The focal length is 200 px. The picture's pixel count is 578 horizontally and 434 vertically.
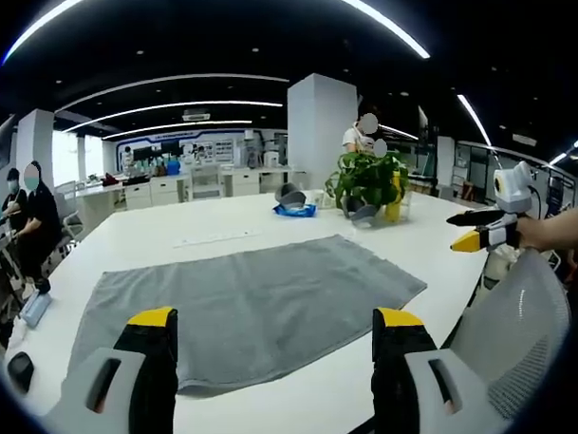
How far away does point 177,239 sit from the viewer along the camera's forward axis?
1.883 ft

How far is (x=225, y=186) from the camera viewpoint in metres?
2.863

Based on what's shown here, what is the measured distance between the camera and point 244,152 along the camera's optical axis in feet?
11.557

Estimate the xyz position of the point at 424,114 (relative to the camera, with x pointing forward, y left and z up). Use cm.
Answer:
(155.5, -144.2, 108.3)

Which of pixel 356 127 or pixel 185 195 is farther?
pixel 185 195

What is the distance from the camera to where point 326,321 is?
28.7 cm

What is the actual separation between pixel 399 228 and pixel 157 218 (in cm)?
103.2

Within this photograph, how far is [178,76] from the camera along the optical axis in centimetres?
277.7

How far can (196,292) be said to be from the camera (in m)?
0.343

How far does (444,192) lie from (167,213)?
351.6 cm

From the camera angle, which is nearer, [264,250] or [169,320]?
[169,320]

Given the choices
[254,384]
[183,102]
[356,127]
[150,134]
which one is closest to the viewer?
[254,384]

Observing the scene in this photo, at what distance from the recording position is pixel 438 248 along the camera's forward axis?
0.519 metres

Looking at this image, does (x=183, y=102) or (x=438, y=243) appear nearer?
(x=438, y=243)

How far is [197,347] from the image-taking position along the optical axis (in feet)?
0.720

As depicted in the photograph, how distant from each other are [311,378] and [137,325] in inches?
8.48

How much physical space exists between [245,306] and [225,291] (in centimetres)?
6.1

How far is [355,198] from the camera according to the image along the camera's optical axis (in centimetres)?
78.7

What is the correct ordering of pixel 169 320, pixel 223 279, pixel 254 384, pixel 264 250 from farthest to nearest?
pixel 264 250, pixel 223 279, pixel 254 384, pixel 169 320

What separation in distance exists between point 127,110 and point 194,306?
588.7 centimetres

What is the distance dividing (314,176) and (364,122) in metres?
1.943

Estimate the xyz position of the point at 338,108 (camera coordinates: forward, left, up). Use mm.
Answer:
(3383, -959, 2076)

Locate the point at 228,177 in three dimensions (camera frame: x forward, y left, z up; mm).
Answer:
(2841, 895, 591)
